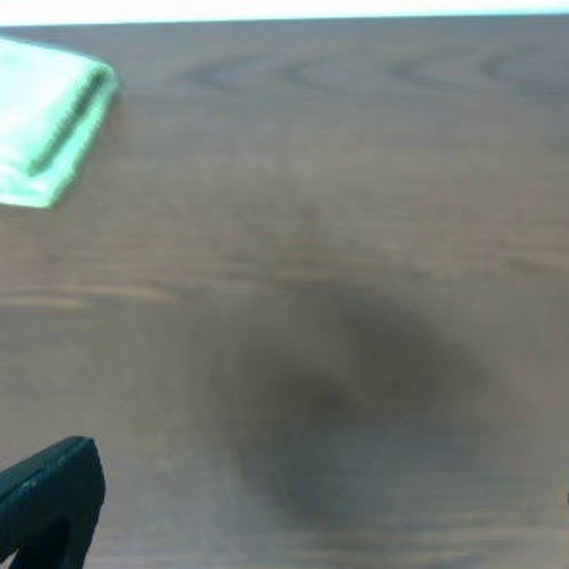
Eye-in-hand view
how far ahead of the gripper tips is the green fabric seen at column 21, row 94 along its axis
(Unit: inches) 14.1 inches
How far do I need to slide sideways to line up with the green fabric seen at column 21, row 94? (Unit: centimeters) left by 24.8 centimeters
